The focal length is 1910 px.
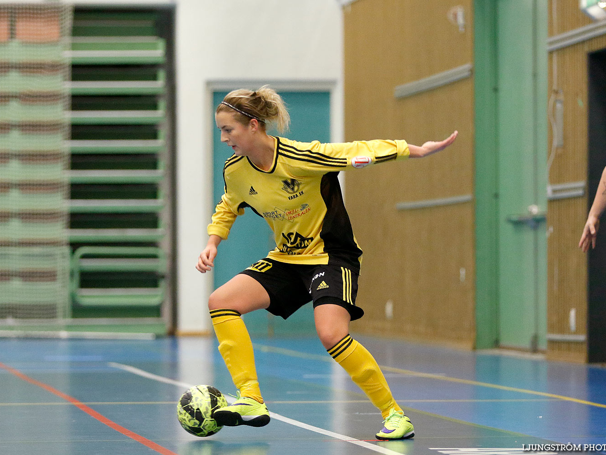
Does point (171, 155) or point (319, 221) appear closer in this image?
point (319, 221)

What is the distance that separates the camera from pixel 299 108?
94.6 ft

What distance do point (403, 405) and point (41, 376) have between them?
4.56 meters

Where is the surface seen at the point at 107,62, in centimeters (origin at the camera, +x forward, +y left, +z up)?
(2869, 294, 248)

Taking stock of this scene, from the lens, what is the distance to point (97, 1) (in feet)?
93.7

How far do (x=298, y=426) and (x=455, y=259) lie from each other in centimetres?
1257

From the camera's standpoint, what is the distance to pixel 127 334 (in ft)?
90.5

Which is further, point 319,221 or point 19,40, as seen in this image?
point 19,40

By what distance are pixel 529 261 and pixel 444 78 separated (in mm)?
3200

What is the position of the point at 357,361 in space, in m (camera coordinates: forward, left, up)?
(8.34, -0.24, -0.59)

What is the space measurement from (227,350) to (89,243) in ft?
68.2

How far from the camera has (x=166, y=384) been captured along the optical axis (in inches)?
540

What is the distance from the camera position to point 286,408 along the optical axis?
10.9 meters

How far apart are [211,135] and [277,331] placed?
10.1 feet

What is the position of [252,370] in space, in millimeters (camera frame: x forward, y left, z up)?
(8822, 231, -660)

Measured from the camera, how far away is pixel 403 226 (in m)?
24.6

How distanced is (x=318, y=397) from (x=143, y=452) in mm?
4506

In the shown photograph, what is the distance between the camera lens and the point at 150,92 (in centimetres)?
2870

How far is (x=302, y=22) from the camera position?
28.6m

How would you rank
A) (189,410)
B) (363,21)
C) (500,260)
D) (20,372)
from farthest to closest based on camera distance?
(363,21) > (500,260) > (20,372) > (189,410)

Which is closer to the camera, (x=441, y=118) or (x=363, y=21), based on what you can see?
(x=441, y=118)

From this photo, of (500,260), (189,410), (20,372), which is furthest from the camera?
(500,260)

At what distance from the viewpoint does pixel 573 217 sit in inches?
675
